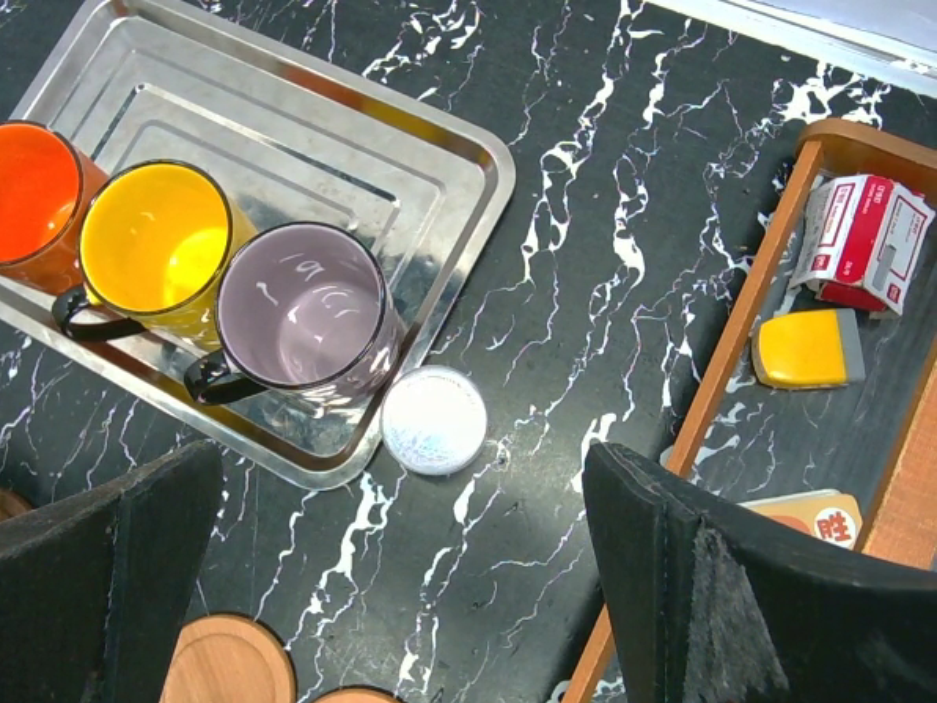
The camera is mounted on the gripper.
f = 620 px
Does a leftward nudge carry the rectangular steel tray at <145, 79> toward the centre or away from the centre of the image?
Answer:
away from the centre
Suppose the red-orange cup is dragged straight away from the red-and-white packet at <865, 220>. Which way does it move in the camera's view, left or right?
Answer:
left
From the wrist camera's view, which side of the red-and-white packet at <865, 220> faces away from the gripper: left or right?
Answer:
right
